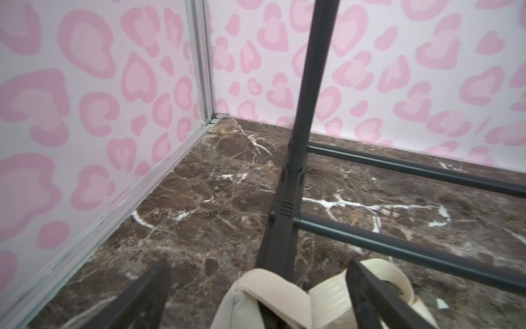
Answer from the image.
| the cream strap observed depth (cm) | 14 |
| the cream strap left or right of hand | right |
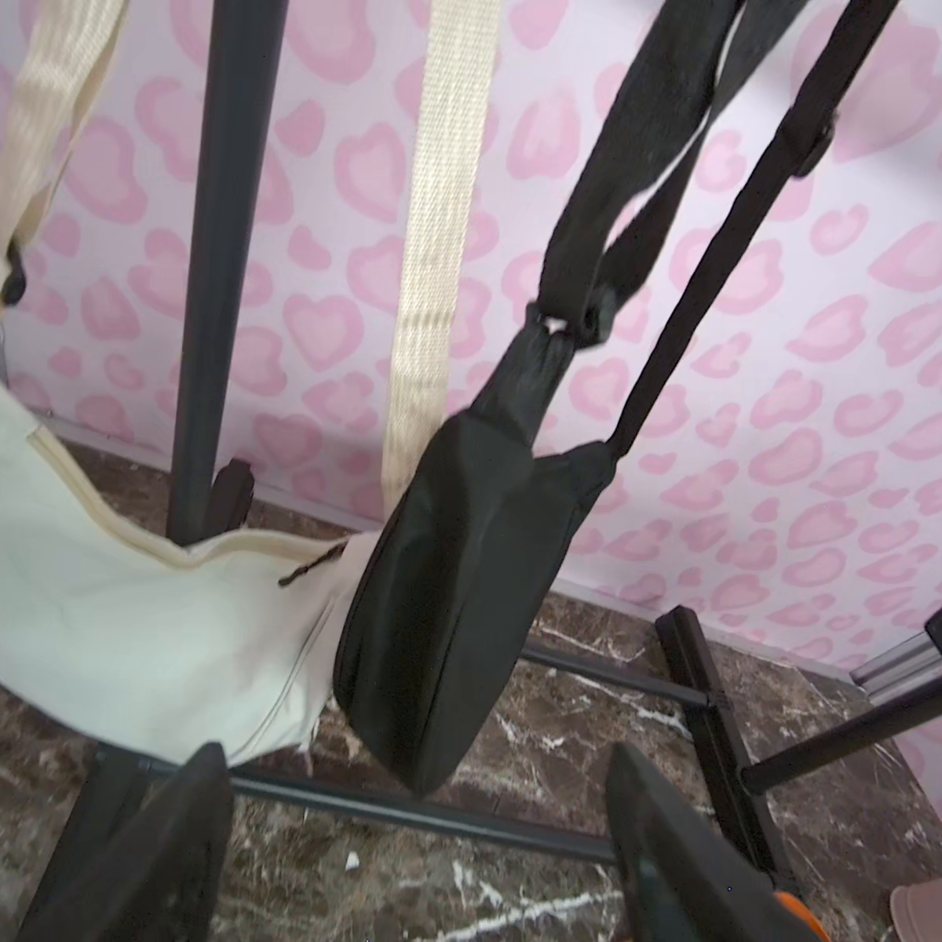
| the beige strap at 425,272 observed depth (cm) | 18 |
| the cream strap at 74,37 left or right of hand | left |
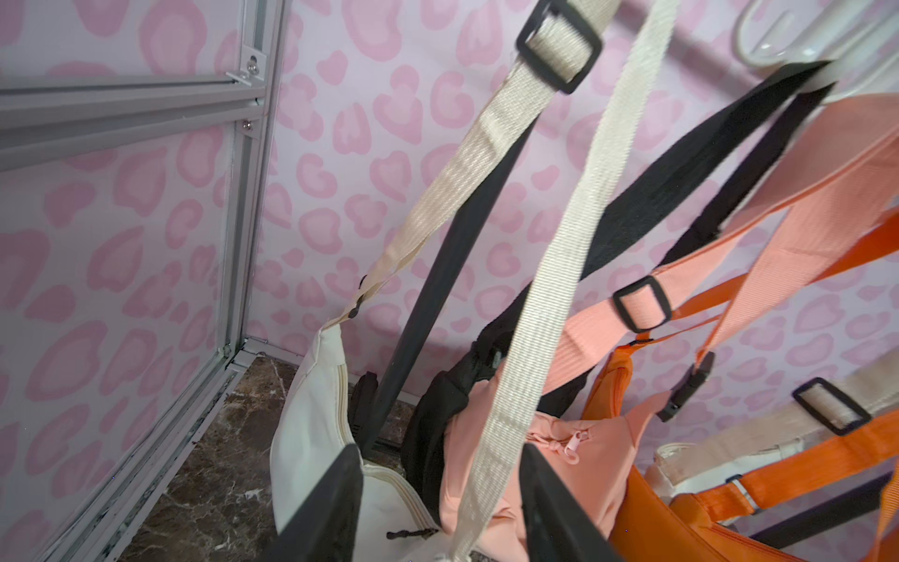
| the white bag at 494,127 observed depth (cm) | 18 |
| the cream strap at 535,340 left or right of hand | right |
